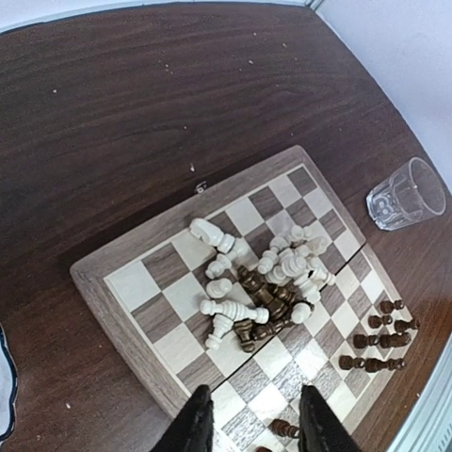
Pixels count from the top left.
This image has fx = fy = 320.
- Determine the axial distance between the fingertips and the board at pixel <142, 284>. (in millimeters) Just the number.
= 135
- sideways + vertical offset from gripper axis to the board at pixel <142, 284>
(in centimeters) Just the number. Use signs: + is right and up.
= (-9, -5)
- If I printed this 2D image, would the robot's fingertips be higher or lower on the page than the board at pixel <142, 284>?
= lower
